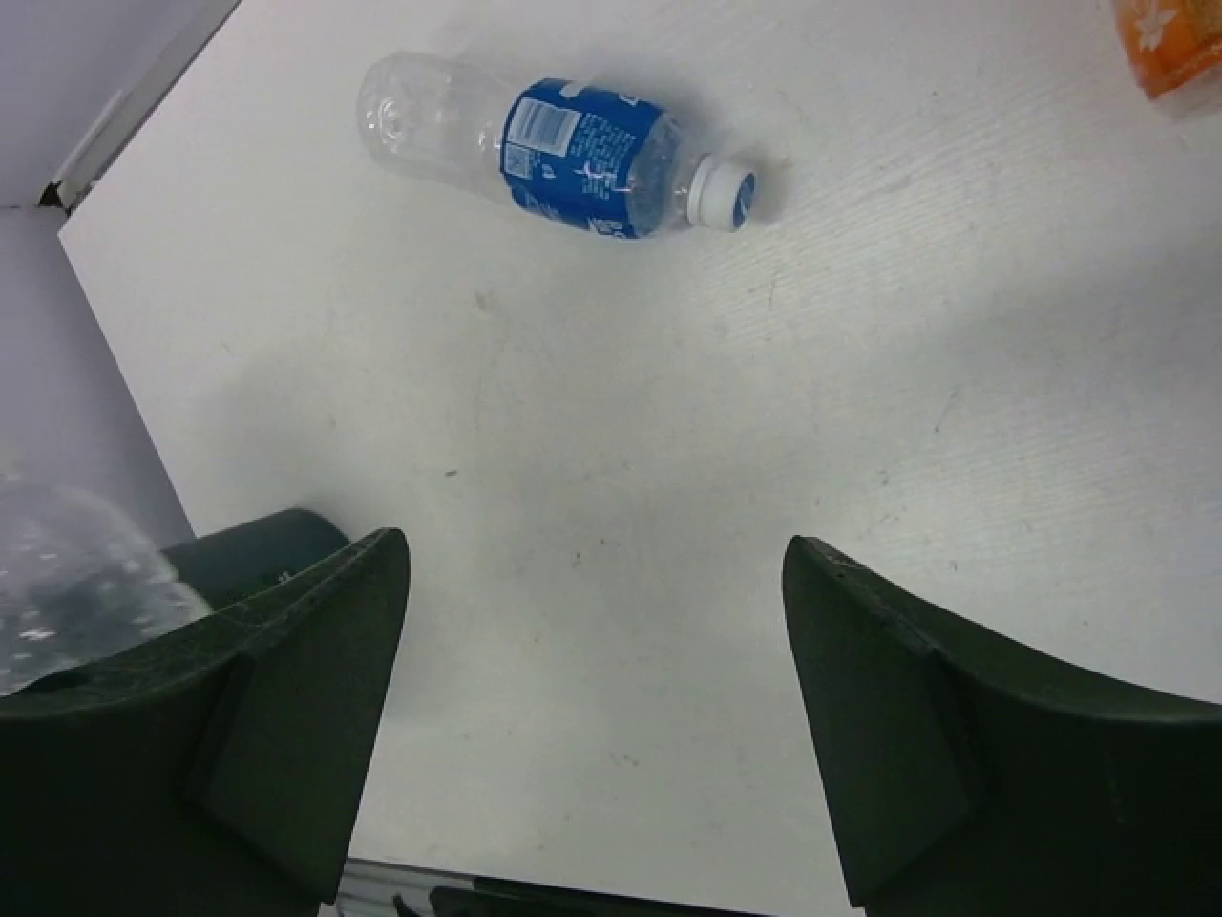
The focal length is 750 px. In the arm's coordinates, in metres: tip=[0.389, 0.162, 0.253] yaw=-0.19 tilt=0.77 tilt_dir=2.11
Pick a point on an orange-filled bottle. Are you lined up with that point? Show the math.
Orange-filled bottle: at (1173, 37)
Spot straight below the gripper: (890, 354)
Offset right in the image ≈ 0.082 m
Offset up in the image ≈ 0.115 m
Image right, in the arm's axes = (cos(yaw), sin(yaw)) = (cos(-0.19), sin(-0.19)) = (0.982, -0.189)
Image up, in the arm's axes = (-sin(yaw), cos(yaw)) = (0.189, 0.982)
Move = offset right · image right + offset up · image up = 0.082 · (0.982, -0.189) + 0.115 · (0.189, 0.982) = (0.102, 0.097) m
Target = tip + move = (0.389, 0.162) + (0.102, 0.097) = (0.491, 0.259) m
Length of the move = √(0.102² + 0.097²) = 0.141 m
Lined up (within 0.02 m)? 0.141 ≥ 0.02, so no
